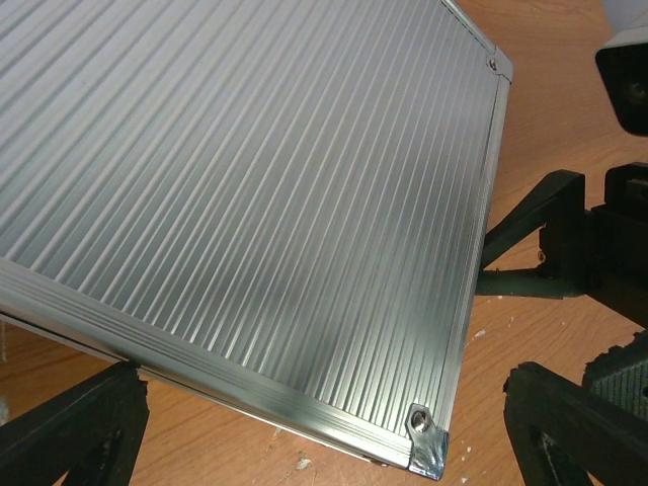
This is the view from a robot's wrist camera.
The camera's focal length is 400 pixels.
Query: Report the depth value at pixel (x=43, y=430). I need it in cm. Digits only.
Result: 6.2
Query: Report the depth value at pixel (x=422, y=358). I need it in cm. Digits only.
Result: 12.7
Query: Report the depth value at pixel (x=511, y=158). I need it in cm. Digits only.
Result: 30.8
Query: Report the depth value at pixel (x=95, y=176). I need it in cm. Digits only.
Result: 8.9
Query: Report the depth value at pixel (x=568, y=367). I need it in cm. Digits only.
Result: 28.5
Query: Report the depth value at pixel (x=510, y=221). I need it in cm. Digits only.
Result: 19.0
